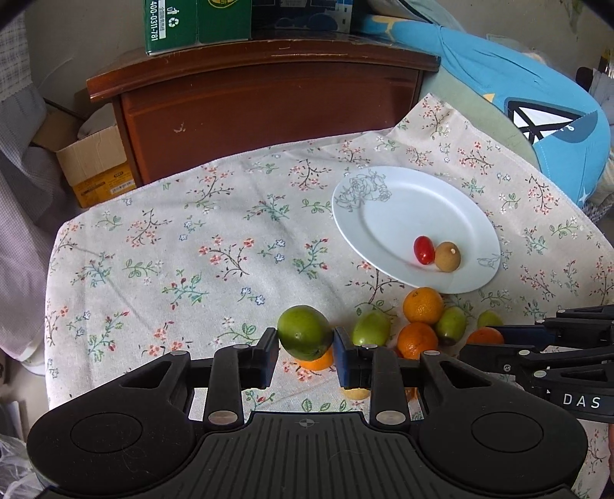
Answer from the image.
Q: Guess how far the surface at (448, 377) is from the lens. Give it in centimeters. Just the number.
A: 7.4
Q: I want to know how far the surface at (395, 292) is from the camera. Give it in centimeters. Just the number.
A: 25.0
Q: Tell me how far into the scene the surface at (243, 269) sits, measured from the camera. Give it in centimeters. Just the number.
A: 25.2
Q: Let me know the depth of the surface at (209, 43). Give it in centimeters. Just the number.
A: 21.9
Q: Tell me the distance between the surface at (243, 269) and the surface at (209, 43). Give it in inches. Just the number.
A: 9.5
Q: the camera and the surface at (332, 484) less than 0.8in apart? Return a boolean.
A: false
